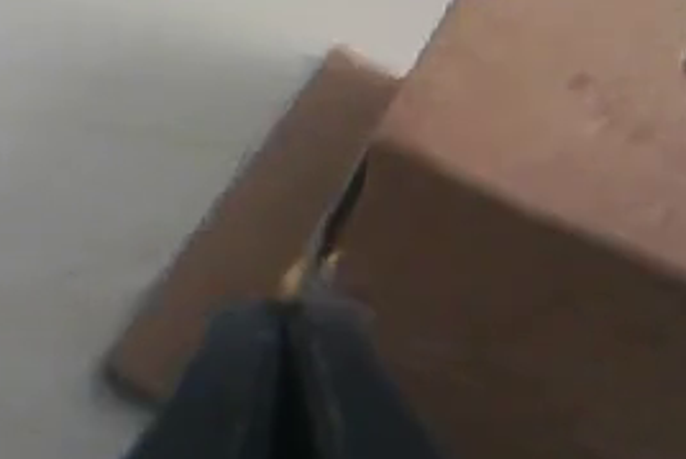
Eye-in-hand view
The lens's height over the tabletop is 26.7 centimetres.
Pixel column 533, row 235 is 9.7 centimetres above the tabletop.
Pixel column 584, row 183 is 10.3 centimetres above the tabletop.
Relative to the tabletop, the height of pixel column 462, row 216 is 9.5 centimetres.
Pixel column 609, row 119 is 10.3 centimetres above the tabletop.
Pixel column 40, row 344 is 0.0 centimetres above the tabletop.
